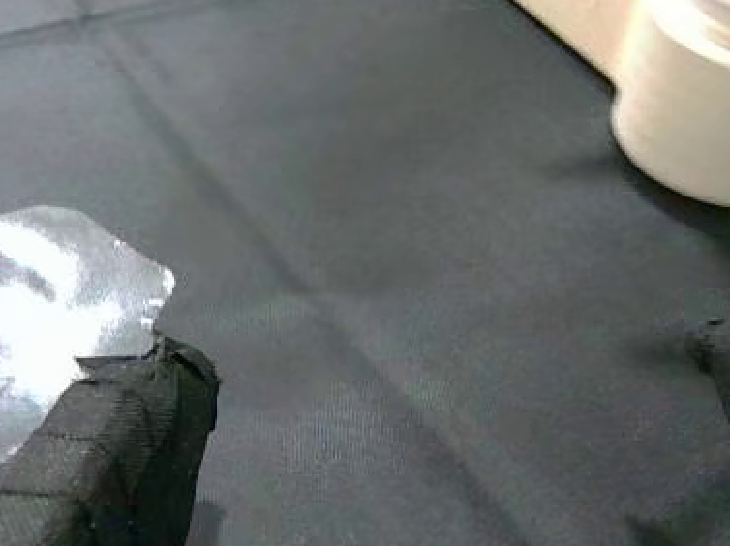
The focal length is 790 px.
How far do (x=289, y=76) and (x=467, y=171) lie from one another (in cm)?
6.3

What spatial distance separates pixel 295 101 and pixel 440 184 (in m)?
0.052

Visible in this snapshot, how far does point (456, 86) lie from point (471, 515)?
0.136m

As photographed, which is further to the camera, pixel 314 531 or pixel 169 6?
pixel 169 6

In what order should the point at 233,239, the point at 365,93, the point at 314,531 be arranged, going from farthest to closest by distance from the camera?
the point at 365,93 → the point at 233,239 → the point at 314,531

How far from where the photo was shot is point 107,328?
0.553 ft

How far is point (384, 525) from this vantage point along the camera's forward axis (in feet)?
0.463

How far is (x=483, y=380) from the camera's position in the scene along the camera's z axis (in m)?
0.163

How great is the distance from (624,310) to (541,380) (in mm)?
30

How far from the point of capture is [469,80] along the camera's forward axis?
0.237m

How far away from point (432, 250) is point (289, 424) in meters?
0.057

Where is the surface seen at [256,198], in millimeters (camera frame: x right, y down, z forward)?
(-26, -18, 198)

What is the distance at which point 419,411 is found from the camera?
15.7 centimetres

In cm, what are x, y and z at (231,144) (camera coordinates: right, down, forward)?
(-3.5, -3.4, 21.1)

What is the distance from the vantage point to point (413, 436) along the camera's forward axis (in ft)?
0.504

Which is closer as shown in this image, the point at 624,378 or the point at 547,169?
the point at 624,378

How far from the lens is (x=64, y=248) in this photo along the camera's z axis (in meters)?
0.183

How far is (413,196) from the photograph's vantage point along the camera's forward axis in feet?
0.656

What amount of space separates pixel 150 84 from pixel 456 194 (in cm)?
9.4

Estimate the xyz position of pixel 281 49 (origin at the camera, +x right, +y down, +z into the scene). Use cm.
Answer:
(-2.5, -6.8, 24.4)

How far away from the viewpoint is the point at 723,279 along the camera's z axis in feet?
0.609

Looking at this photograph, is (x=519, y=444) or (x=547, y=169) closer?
(x=519, y=444)

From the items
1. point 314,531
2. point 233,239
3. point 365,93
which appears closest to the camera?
point 314,531
